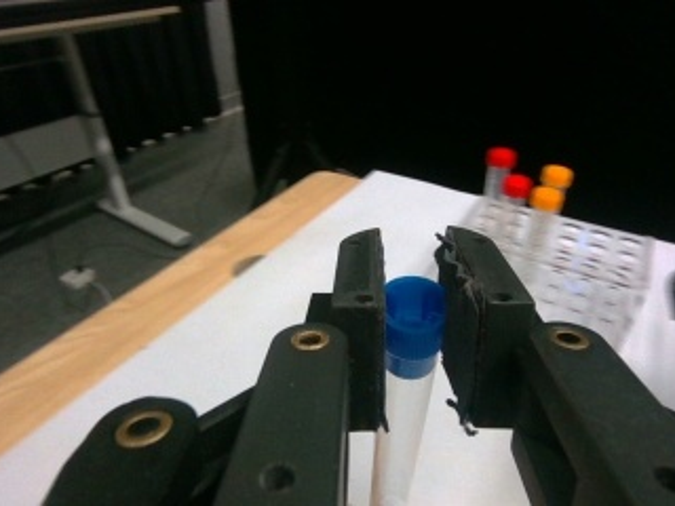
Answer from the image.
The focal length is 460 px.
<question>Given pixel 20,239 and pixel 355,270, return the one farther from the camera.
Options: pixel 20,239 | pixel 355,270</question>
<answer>pixel 20,239</answer>
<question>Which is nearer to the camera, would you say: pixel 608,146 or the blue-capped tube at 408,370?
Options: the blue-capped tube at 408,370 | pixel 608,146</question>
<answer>the blue-capped tube at 408,370</answer>
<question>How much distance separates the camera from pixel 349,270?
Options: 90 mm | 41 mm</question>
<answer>90 mm</answer>
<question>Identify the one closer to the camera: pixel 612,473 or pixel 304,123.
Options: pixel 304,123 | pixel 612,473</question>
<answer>pixel 612,473</answer>
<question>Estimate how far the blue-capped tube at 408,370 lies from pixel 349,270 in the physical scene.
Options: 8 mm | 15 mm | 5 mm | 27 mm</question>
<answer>27 mm</answer>
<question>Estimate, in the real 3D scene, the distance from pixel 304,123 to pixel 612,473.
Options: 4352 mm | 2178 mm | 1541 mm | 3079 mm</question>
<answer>1541 mm</answer>
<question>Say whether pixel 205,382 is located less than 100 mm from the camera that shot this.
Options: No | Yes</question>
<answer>No</answer>
